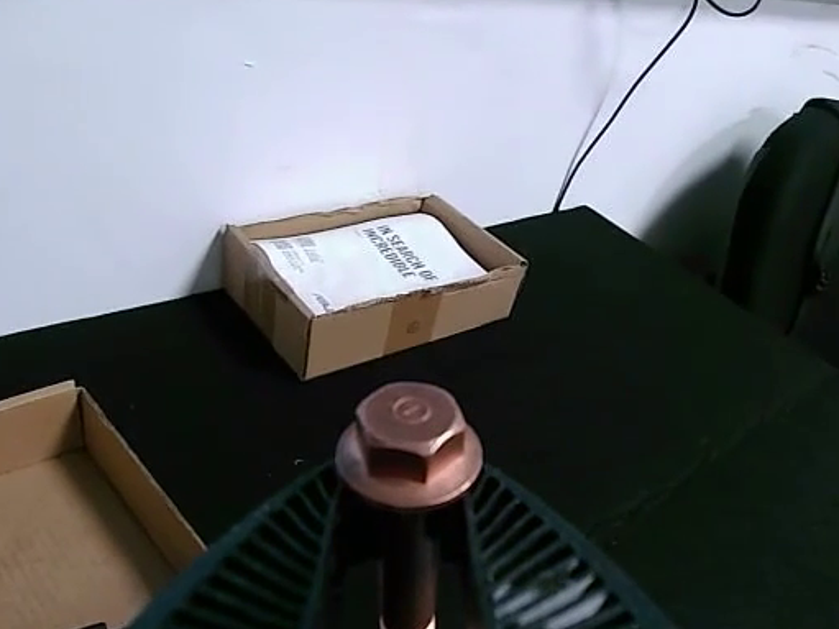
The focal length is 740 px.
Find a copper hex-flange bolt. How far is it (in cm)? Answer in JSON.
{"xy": [409, 452], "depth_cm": 10.6}
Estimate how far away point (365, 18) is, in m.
0.467
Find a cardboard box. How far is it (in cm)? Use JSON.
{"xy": [319, 345], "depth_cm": 44.9}
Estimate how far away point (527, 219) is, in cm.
71.9
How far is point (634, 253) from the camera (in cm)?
71.9
